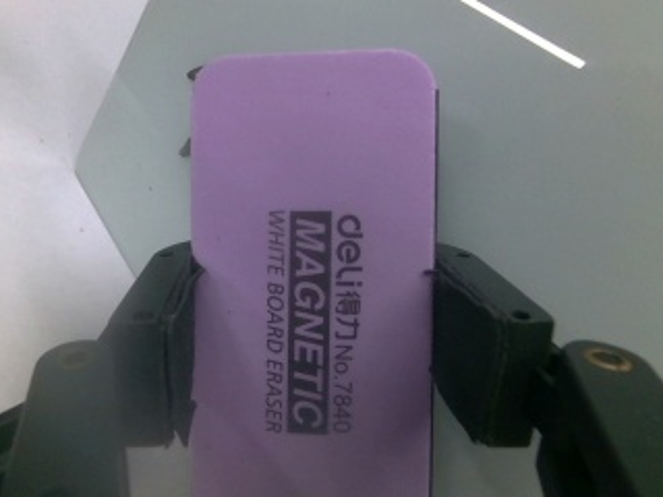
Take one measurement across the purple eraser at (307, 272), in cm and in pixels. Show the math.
Actual size ≈ 3.9 cm
Edge pixels: (207, 272), (428, 274)
Size in pixels = √((428 - 207)² + (274 - 272)²) = 221 px
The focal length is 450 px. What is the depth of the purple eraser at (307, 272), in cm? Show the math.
Depth = focal length × actual size / size in pixels = 450 × 3.9 / 221 = 7.9 cm
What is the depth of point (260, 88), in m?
0.084
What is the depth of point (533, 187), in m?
0.098
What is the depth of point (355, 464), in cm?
7.8
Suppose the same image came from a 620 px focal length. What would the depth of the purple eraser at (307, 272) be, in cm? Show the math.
Depth = focal length × actual size / size in pixels = 620 × 3.9 / 221 = 10.9 cm
